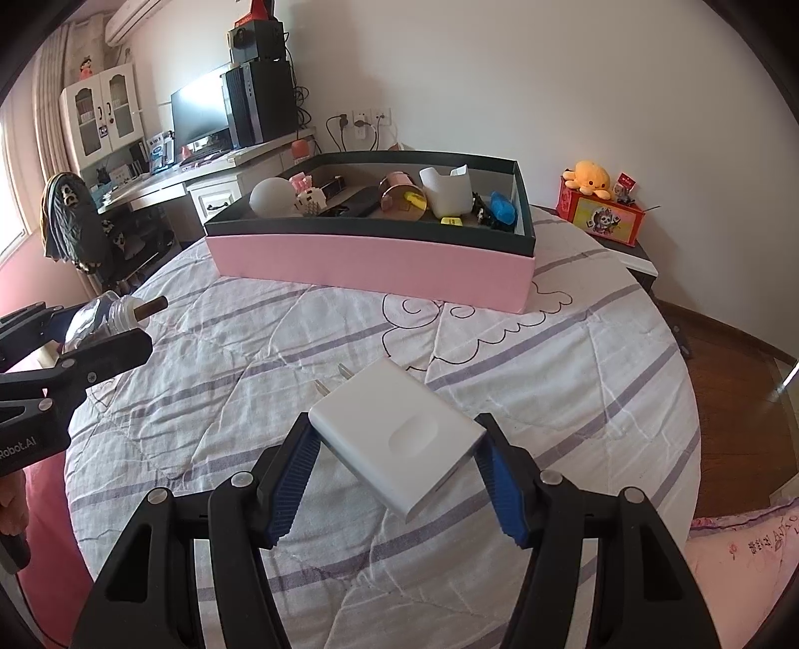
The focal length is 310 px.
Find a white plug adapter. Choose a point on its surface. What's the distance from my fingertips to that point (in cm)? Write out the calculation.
Where the fingertips would meet: pixel (396, 426), depth ≈ 12.9 cm
White plug adapter: pixel (400, 435), depth ≈ 9.5 cm
Ahead = object depth - fingertip depth = 9.5 - 12.9 = -3.4 cm
Right of the fingertips ≈ 0.1 cm
Down from the fingertips ≈ -0.7 cm
Total distance = √(ahead² + right² + down²) = √((-3.4)² + 0.1² + (-0.7)²) = 3.5 cm
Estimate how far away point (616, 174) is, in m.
0.888
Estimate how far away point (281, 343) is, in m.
0.197
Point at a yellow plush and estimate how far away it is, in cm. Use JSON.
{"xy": [589, 178], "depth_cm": 81.5}
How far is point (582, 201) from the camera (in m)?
0.873
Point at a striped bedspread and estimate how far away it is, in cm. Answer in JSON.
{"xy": [500, 350], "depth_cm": 18.1}
